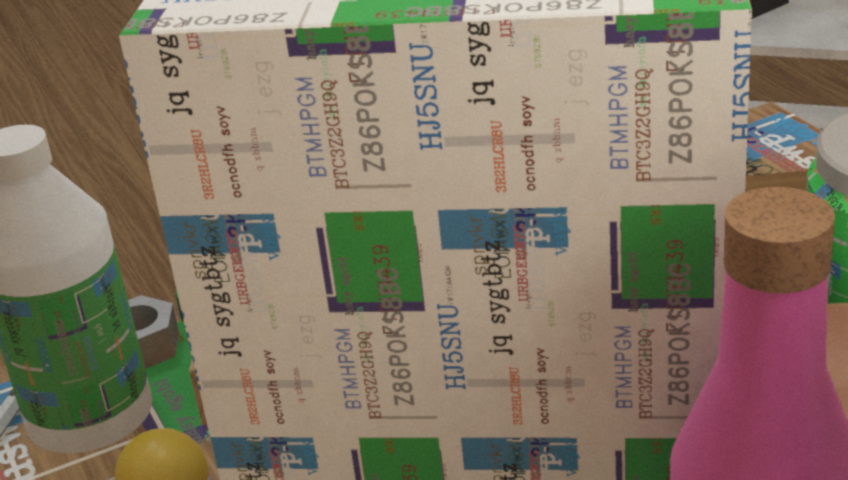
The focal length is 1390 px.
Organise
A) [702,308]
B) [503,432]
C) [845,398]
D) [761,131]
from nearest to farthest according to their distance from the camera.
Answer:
1. [702,308]
2. [503,432]
3. [845,398]
4. [761,131]

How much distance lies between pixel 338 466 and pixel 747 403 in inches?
6.32

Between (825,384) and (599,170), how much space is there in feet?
0.305

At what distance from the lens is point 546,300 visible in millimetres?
453

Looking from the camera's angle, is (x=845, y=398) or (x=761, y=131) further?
(x=761, y=131)

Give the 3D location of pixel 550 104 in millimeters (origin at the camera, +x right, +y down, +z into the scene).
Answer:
(38, -41, 415)

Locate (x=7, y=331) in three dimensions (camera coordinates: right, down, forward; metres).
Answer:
(-0.198, 0.044, 0.659)

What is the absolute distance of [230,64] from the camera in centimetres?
41.9

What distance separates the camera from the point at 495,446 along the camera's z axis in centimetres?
48.9

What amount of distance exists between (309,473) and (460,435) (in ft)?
0.196

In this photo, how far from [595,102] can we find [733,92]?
0.132 feet

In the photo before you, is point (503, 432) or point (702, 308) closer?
point (702, 308)

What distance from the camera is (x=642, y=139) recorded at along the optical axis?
1.370ft

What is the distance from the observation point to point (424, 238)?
1.461ft

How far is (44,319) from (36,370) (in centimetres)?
3.2

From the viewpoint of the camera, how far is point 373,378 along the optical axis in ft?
1.571

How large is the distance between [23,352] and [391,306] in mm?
272

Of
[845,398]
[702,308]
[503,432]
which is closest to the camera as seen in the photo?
[702,308]

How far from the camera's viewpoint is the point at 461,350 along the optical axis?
0.468 meters

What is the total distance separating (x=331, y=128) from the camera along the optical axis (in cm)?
42.7

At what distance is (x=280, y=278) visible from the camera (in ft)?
1.510

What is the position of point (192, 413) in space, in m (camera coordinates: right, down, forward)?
(-0.119, 0.089, 0.711)

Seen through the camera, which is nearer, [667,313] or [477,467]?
[667,313]
